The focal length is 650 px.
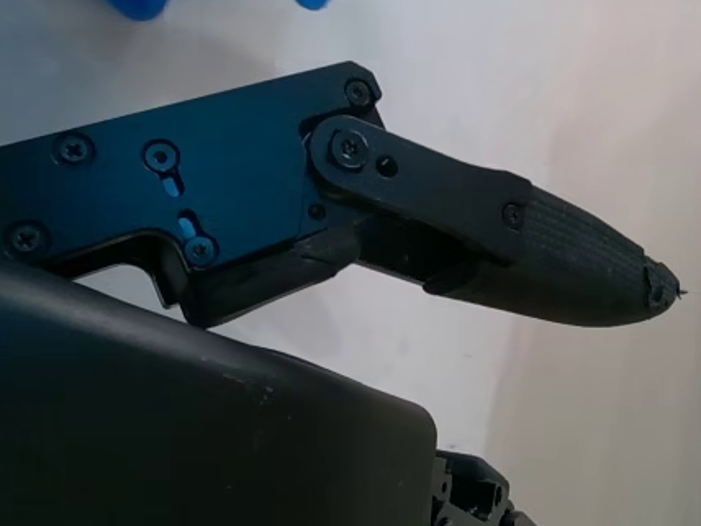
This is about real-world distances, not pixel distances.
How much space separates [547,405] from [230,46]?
0.509 m

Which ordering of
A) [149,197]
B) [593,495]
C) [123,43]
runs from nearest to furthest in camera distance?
[149,197], [123,43], [593,495]

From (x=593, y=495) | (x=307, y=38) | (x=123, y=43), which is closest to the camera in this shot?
(x=123, y=43)

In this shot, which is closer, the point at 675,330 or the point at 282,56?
the point at 282,56

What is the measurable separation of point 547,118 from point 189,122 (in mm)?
587

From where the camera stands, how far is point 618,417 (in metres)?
0.618

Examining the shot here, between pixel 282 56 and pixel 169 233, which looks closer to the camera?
pixel 169 233

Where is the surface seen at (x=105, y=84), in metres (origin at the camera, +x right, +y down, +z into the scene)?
(-0.077, -0.056, 0.206)

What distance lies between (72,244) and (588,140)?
2.409 ft

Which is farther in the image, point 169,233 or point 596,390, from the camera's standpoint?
point 596,390

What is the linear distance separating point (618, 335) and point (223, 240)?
24.86 inches

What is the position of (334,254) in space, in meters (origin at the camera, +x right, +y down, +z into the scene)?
(-0.002, -0.001, 0.087)

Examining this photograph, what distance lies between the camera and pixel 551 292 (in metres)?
0.097

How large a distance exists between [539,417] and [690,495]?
0.155 meters

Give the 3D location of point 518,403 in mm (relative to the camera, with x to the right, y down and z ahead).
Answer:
(169, 141, 640)

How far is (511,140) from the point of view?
0.531 m

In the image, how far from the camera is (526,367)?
2.125ft

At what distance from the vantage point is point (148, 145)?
0.078 meters

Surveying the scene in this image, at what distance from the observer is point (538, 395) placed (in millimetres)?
638

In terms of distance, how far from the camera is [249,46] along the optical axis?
0.258 m

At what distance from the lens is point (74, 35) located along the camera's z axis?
0.195m

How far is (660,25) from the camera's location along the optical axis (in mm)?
752

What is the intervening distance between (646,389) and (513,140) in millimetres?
291
